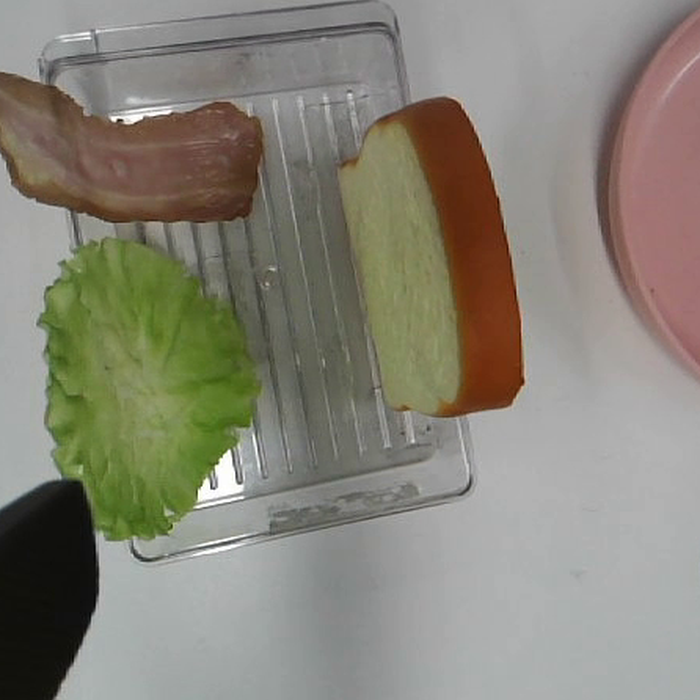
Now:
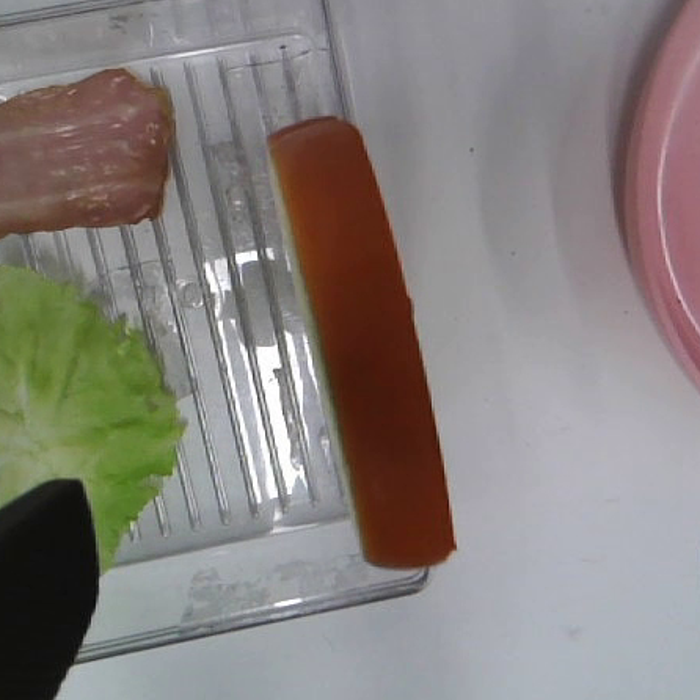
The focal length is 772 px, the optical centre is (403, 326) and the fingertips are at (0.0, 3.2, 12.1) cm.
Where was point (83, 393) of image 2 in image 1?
[184, 352]
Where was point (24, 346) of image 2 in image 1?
[145, 307]
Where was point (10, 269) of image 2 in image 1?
[137, 245]
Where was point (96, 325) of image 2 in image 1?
[196, 298]
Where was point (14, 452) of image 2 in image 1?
[134, 391]
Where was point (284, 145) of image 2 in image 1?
[405, 111]
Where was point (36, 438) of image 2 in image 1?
[148, 384]
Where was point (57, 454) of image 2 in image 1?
[162, 399]
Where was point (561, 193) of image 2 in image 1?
[559, 213]
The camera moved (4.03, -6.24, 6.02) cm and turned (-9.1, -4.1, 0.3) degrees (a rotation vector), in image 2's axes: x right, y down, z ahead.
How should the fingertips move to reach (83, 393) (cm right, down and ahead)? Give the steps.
Match in image 1: (184, 352)
Lens distortion: small
With the camera's turn undone = (184, 352) rotated by (9.1, 4.1, -0.3) degrees = (241, 230)
Shift in y = 230 - 393 = -163 px
Pixels from centre = 230 - 326 = -96 px
Depth = (focal length * move down - pixels from centre * move ahead) / shift = (772 * (-6.24) - (-96) * 6.02) / (-163) = (-4817.28 - (-577.92)) / (-163) = -4239.36 / (-163) = 26.0 cm
Right of the camera = (x - centre x) * depth / focal length = (83 - 403) * 26.0 / 772 = -10.8 cm
Down from the camera = (y - centre y) * depth / focal length = (393 - 326) * 26.0 / 772 = 2.3 cm
From the fingertips = (right, down, depth) - fingertips = (-10.8, 2.3, 26.0) - (0.0, 3.2, 12.1) = (-10.8, -0.9, 13.9) cm
Would the fingertips close on that exact spot? no
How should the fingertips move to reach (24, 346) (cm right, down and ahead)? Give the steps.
Match in image 1: (145, 307)
Lens distortion: small
With the camera's turn undone = (145, 307) rotated by (9.1, 4.1, -0.3) degrees = (201, 186)
Shift in x = 201 - 24 = 177 px
Pixels from centre = 201 - 403 = -202 px
Depth = (focal length * move right - pixels from centre * move ahead) / shift = (772 * 4.03 - (-202) * 6.02) / 177 = (3111.16 - (-1216.04)) / 177 = 4327.2 / 177 = 24.4 cm
Right of the camera = (x - centre x) * depth / focal length = (24 - 403) * 24.4 / 772 = -12.0 cm
Down from the camera = (y - centre y) * depth / focal length = (346 - 326) * 24.4 / 772 = 0.6 cm
From the fingertips = (right, down, depth) - fingertips = (-12.0, 0.6, 24.4) - (0.0, 3.2, 12.1) = (-12.0, -2.6, 12.3) cm
Would the fingertips close on that exact spot? no
